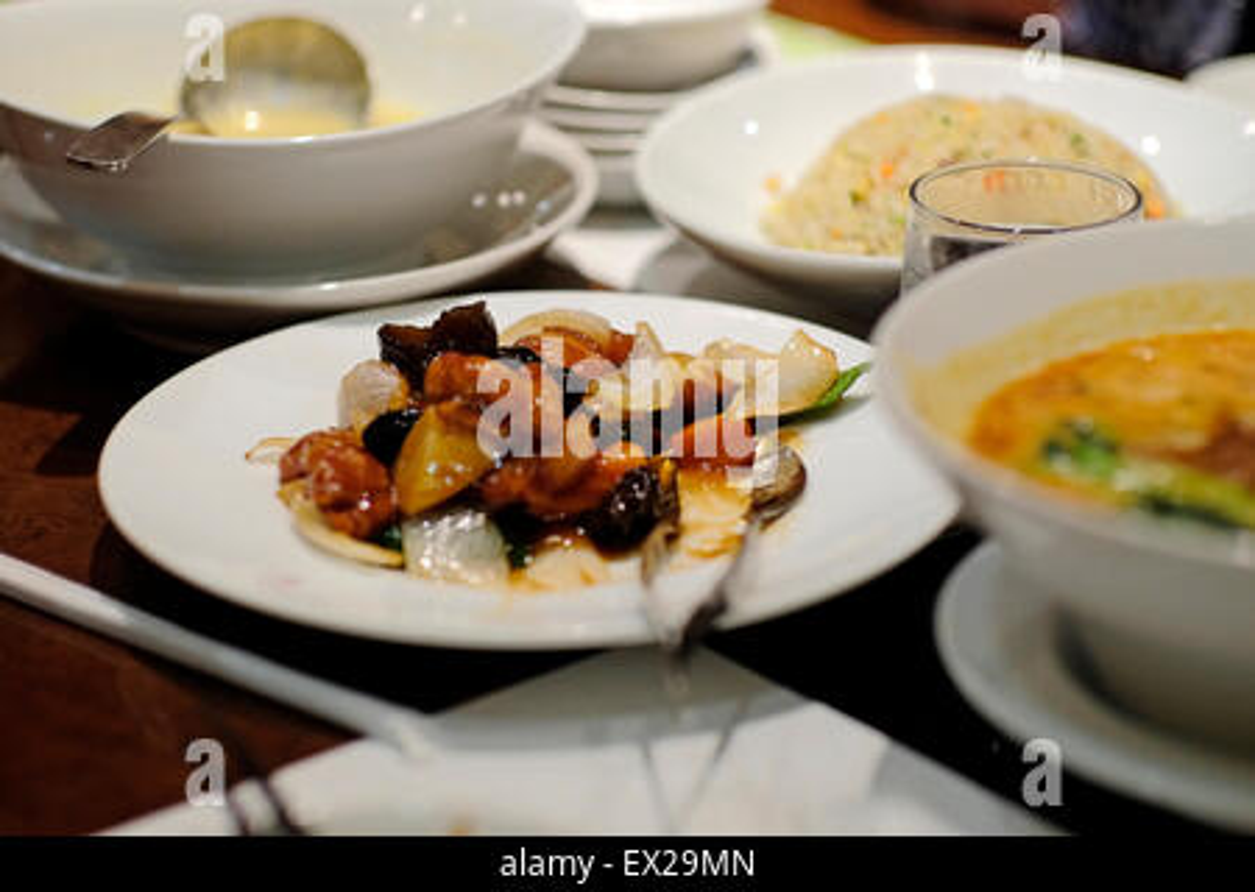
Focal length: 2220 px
**Question:** How far is the drinking glass at pixel 1005,210 from the metal ladle at pixel 246,90? (Unit: mm) No need to be exact.
**Answer:** Taking depth into account, the drinking glass at pixel 1005,210 and the metal ladle at pixel 246,90 are 309 mm apart.

**Question:** depth of the metal ladle
(Unit: mm) No need to be exact.
**Answer:** From the viewpoint of this photo, the metal ladle is 874 mm away.

**Question:** I wonder if the white plate at pixel 310,586 is further away from the camera than the drinking glass. Answer yes or no.
**Answer:** No.

**Question:** I'd like the distance from the camera to the point at 974,595. (Unit: mm) No need to be exact.
**Answer:** The range from the camera to the point at 974,595 is 593 mm.

